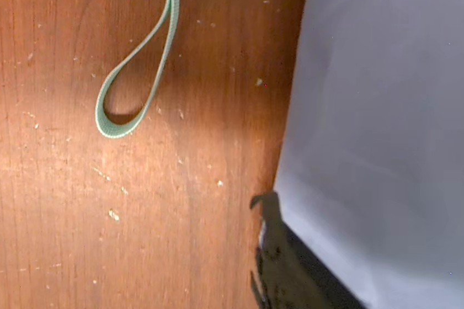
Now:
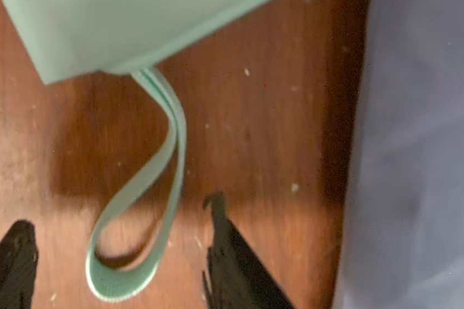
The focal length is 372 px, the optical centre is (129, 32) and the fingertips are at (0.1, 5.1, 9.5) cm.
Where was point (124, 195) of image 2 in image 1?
[128, 59]
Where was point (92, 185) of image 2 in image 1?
[109, 53]
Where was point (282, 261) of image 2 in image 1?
[244, 141]
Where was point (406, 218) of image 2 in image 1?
[317, 73]
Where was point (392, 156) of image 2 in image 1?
[313, 29]
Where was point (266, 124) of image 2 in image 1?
[241, 27]
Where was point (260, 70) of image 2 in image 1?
out of view
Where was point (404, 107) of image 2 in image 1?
out of view
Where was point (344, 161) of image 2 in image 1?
[293, 58]
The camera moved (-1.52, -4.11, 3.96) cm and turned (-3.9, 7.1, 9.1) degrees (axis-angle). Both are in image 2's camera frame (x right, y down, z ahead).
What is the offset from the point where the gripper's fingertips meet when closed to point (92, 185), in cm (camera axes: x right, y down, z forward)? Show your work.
In image 1: (109, 53)
Lens distortion: small
Corrected for the turn = (109, 53) rotated by (3.9, -7.1, -9.1) degrees = (64, 34)
Parallax in y = 34 - 185 = -151 px
Pixels from centre = 34 - 32 = 2 px
Depth = (focal length × move down - pixels from centre × move ahead) / parallax = (372 × (-4.11) - 2 × 3.96) / (-151) = (-1528.92 - 7.92) / (-151) = -1536.84 / (-151) = 10.2 cm
Right of the camera ≈ -1.0 cm
Down from the camera ≈ 3.9 cm
Offset = (right, down, depth) - fingertips = (-1.0, 3.9, 10.2) - (0.1, 5.1, 9.5) = (-1.1, -1.2, 0.7) cm
If I closed now, would that point be between the fingertips? maybe
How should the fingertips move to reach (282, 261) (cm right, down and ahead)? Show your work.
In image 1: (244, 141)
Lens distortion: small
Corrected for the turn = (244, 141) rotated by (3.9, -7.1, -9.1) degrees = (207, 96)
Parallax in y = 96 - 261 = -165 px
Pixels from centre = 96 - 32 = 64 px
Depth = (focal length × move down - pixels from centre × move ahead) / parallax = (372 × (-4.11) - 64 × 3.96) / (-165) = (-1528.92 - 253.44) / (-165) = -1782.36 / (-165) = 10.8 cm
Right of the camera ≈ 4.5 cm
Down from the camera ≈ 6.2 cm
Offset = (right, down, depth) - fingertips = (4.5, 6.2, 10.8) - (0.1, 5.1, 9.5) = (4.4, 1.1, 1.3) cm
If I closed now, would that point be between the fingertips? maybe
